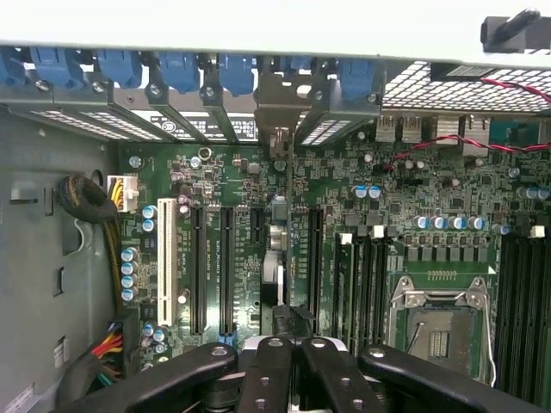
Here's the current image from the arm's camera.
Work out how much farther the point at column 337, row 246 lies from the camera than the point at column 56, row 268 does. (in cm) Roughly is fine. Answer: By about 7 cm.
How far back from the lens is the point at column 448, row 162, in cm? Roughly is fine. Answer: 24 cm or so.
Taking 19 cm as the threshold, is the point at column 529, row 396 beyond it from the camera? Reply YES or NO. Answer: YES
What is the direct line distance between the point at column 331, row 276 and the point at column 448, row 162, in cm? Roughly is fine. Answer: My estimate is 12 cm.
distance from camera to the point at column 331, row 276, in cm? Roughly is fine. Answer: It's 24 cm away.
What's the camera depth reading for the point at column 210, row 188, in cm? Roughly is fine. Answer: Roughly 24 cm from the viewpoint.
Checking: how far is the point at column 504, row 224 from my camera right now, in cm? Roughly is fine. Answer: 25 cm, roughly.
